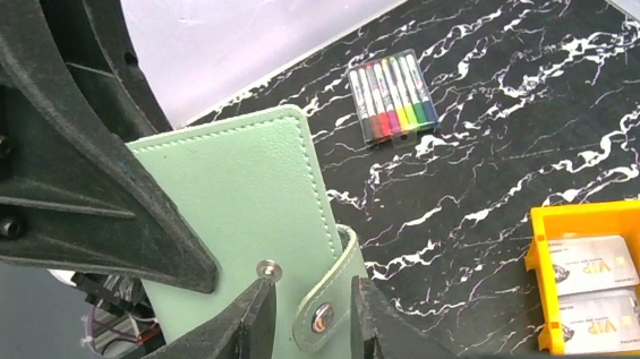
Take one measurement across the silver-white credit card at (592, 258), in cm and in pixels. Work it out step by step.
Physical size ≈ 5.7 cm
Opposite edges: (590, 238), (597, 290)
Size in pixels = √((597 − 590)² + (290 − 238)²) = 52 px
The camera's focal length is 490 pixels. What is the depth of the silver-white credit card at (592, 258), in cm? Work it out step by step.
Depth = focal length × physical size / size in pixels = 490 × 5.7 / 52 = 53.7 cm
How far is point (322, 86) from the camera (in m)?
0.75
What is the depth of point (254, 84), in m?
0.78
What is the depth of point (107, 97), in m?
0.17
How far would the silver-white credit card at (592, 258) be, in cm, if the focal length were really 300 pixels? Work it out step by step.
Depth = focal length × physical size / size in pixels = 300 × 5.7 / 52 = 32.9 cm
